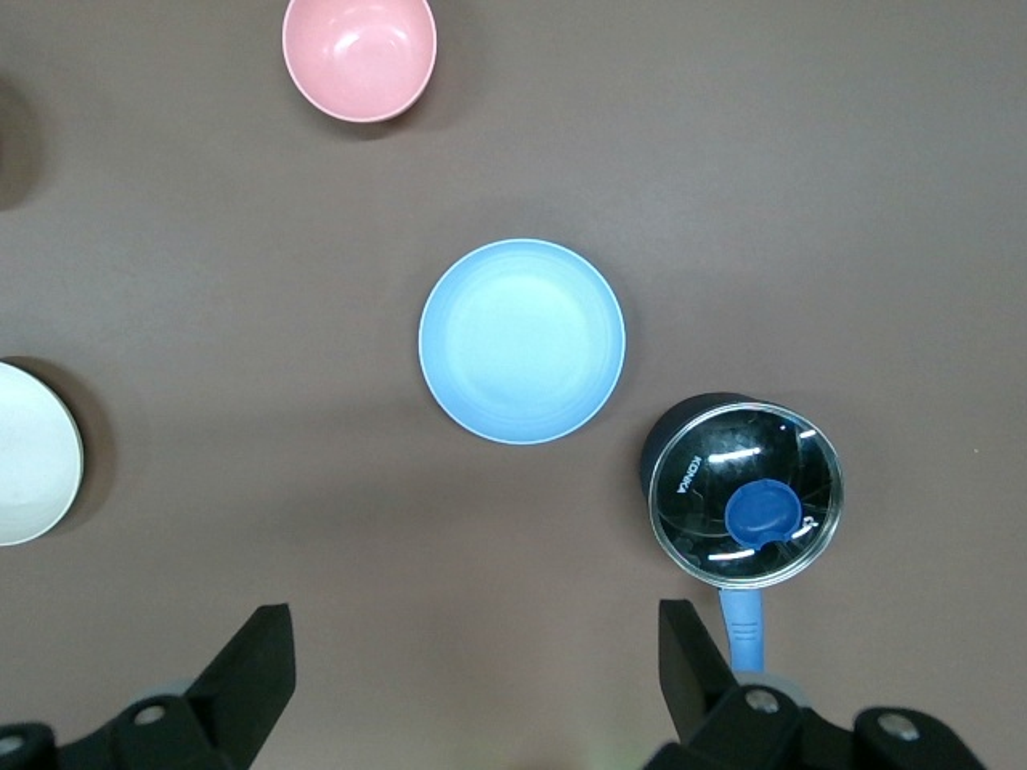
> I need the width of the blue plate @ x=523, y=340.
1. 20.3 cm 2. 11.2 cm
1.
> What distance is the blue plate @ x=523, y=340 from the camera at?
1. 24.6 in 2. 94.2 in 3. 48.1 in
1.
